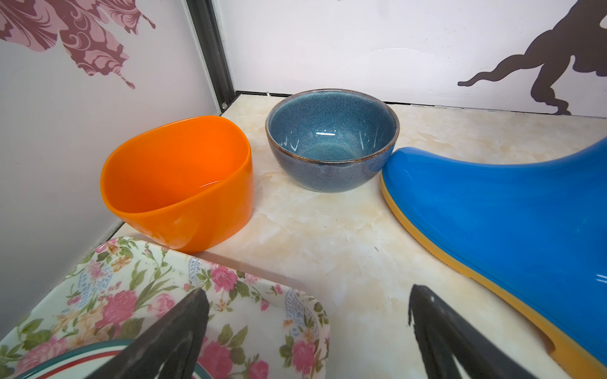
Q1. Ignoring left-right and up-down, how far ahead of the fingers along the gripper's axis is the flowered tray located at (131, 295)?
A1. 5.3 centimeters

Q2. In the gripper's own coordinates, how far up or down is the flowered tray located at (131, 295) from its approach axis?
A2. down: 6.8 centimeters

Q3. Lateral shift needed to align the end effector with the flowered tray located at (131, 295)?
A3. left: 14.2 centimeters

